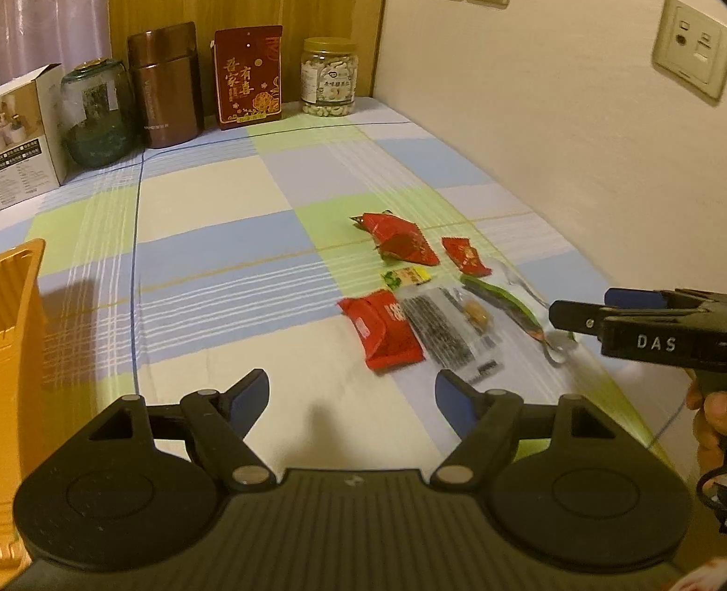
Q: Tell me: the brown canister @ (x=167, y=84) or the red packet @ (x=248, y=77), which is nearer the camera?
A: the brown canister
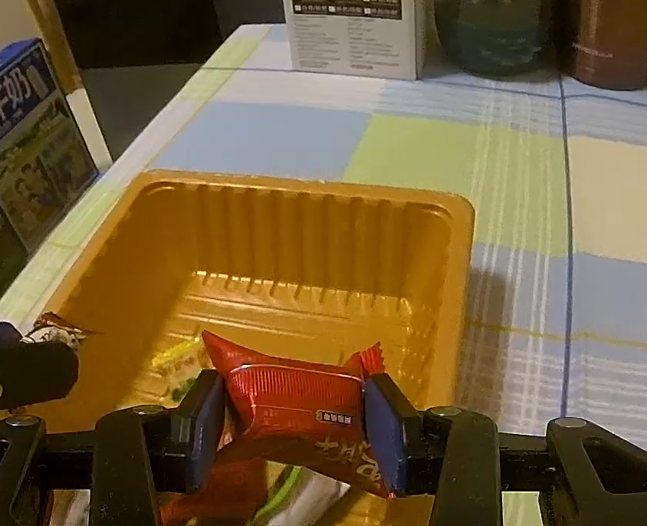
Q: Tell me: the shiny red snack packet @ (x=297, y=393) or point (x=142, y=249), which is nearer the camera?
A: the shiny red snack packet @ (x=297, y=393)
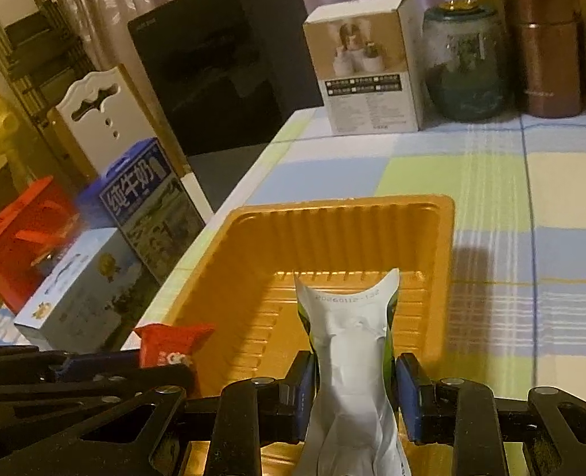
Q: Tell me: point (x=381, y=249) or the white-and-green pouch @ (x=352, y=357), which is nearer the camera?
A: the white-and-green pouch @ (x=352, y=357)
